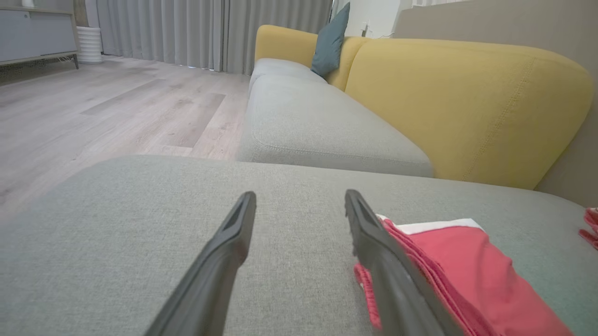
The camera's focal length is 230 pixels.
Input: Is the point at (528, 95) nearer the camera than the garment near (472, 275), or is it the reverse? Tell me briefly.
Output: The garment near (472, 275), by the look of it.
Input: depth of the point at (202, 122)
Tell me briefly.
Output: About 1.49 meters.
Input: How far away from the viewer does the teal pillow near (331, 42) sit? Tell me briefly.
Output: I'd estimate 1.67 meters.
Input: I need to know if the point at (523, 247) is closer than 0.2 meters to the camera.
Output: No
